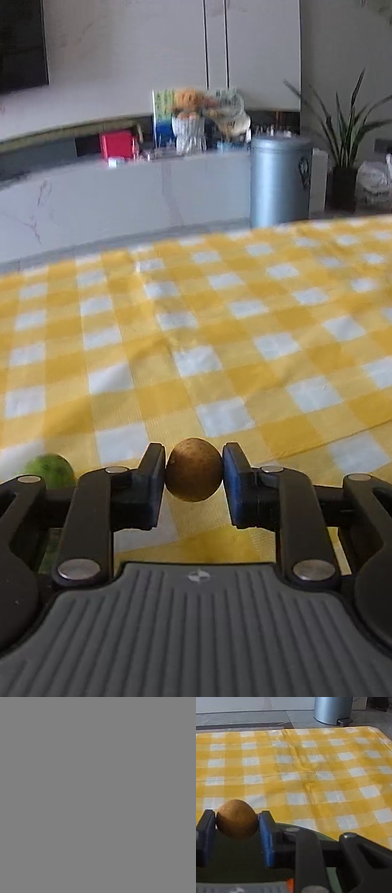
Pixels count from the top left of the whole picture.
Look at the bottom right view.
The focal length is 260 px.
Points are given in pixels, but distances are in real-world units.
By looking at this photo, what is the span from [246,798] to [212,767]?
0.104 metres

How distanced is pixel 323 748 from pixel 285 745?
7.5cm

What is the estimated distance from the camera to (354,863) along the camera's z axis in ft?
0.258

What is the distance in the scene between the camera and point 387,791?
0.427 metres

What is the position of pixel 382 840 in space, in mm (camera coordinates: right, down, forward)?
(121, 63, 343)

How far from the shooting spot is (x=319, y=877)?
71 millimetres

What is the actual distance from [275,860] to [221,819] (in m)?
0.042

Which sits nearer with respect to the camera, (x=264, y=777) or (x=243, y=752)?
(x=264, y=777)

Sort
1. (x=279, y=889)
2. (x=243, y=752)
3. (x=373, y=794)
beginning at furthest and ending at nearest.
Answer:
(x=243, y=752)
(x=373, y=794)
(x=279, y=889)

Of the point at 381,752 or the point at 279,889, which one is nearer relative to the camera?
the point at 279,889

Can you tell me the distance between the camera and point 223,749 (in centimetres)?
49.3

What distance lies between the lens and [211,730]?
4.670 feet

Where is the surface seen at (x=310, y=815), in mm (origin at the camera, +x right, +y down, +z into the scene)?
(23, 29, 373)

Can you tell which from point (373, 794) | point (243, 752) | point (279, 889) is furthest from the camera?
point (243, 752)

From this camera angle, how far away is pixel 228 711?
1.624 m

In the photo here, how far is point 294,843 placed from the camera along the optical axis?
0.322 ft

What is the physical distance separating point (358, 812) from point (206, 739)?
334mm

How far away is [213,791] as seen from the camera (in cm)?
39.5

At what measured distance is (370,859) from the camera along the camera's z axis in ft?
0.284

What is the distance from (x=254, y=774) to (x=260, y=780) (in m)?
0.019

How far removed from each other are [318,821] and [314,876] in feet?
0.972

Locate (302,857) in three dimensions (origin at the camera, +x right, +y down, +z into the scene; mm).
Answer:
(3, 19, 83)
